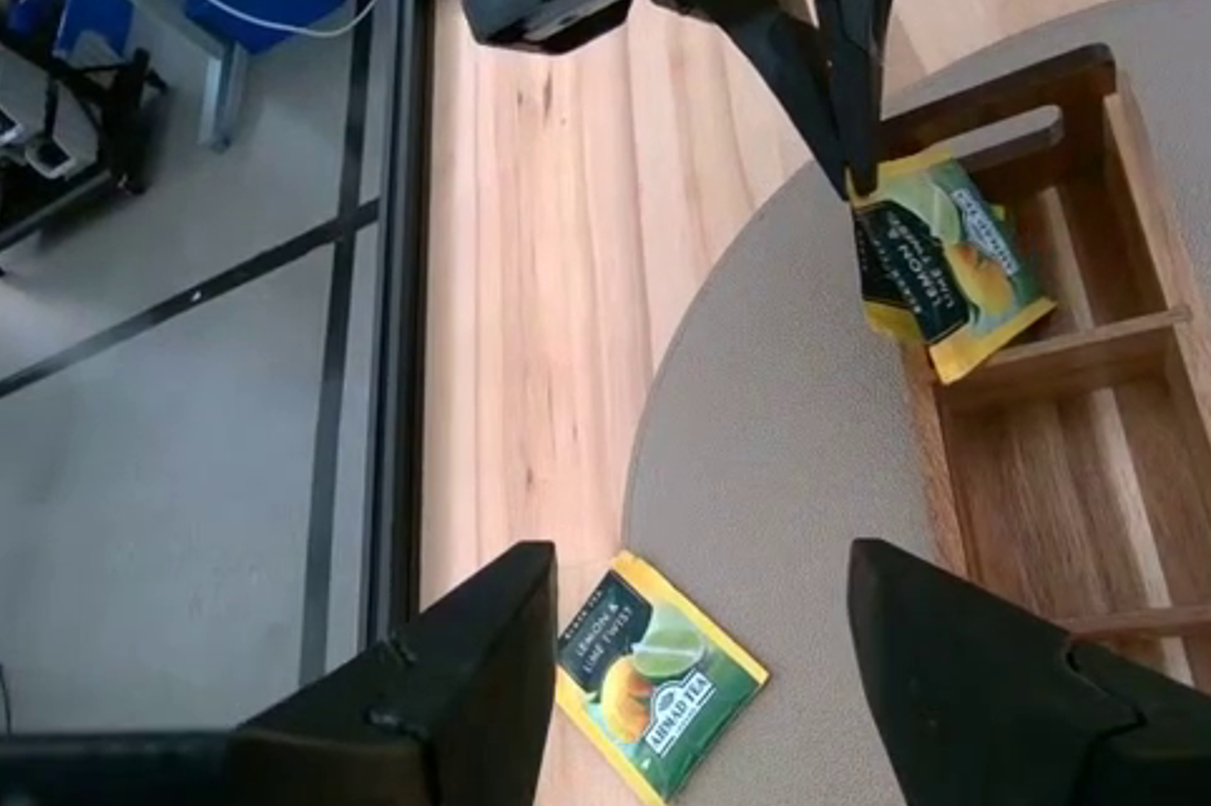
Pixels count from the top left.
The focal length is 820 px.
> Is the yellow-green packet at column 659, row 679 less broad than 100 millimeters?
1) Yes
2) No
1
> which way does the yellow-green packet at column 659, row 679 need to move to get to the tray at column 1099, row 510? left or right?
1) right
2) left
1
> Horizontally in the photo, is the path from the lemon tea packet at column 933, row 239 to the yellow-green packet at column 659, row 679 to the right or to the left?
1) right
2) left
2
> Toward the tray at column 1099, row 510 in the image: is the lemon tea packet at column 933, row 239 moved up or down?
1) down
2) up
1
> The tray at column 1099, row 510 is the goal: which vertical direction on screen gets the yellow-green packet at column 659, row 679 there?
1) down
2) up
2
